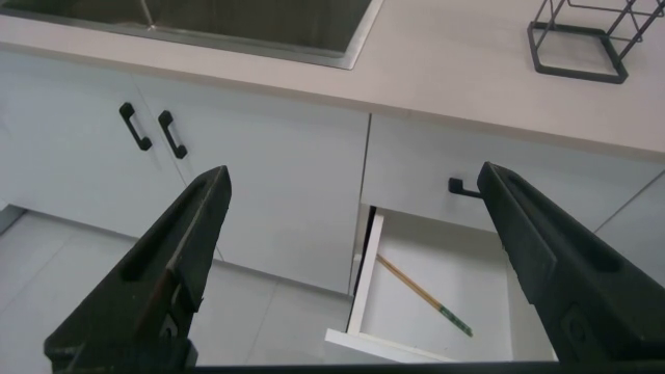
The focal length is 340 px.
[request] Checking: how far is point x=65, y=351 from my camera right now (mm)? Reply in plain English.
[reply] 61 millimetres.
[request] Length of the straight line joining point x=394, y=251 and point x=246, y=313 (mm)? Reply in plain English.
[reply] Around 491 millimetres, point to point.
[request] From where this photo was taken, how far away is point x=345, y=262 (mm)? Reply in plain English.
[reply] 757 millimetres or so.
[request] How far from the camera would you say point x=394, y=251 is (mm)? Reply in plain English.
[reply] About 746 millimetres.
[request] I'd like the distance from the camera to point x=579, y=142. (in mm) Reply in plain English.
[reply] Estimated at 386 millimetres.
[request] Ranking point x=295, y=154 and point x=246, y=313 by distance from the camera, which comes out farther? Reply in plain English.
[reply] Point x=246, y=313.
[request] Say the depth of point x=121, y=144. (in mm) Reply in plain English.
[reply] I'd estimate 641 millimetres.
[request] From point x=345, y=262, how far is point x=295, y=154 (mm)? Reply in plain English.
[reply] Straight line: 328 millimetres.
